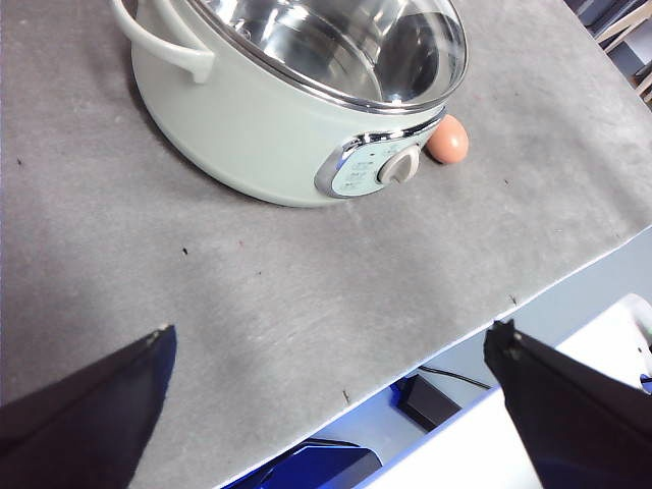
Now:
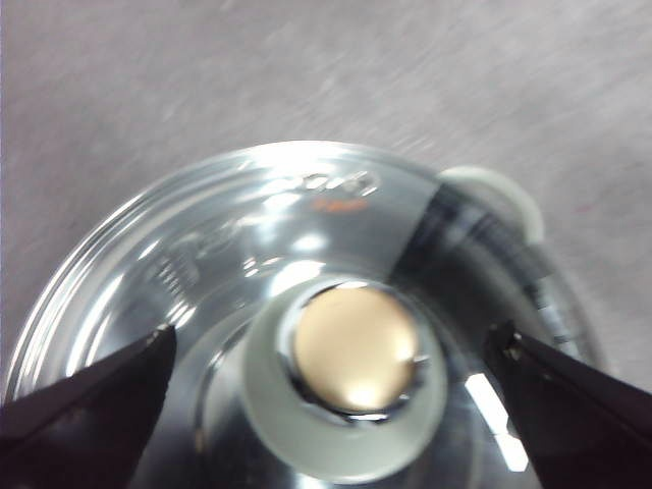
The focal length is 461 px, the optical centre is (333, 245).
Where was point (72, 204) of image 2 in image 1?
out of view
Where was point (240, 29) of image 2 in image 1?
out of view
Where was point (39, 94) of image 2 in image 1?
out of view
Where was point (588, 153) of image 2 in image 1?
[491, 71]
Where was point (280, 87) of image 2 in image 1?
out of view
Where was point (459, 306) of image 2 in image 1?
[397, 47]
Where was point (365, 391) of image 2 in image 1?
out of view
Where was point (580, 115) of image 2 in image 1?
[493, 51]
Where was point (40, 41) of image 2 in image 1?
out of view
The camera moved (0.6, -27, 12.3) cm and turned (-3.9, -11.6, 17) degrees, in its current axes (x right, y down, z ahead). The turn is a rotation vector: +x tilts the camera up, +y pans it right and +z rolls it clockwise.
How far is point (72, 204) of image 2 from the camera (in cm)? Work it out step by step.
Same point in image 1: out of view, so can't triangulate
Estimated depth ~ 36.9 cm
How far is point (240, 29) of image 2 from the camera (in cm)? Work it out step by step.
Same point in image 1: out of view, so can't triangulate
Estimated depth ~ 48.6 cm
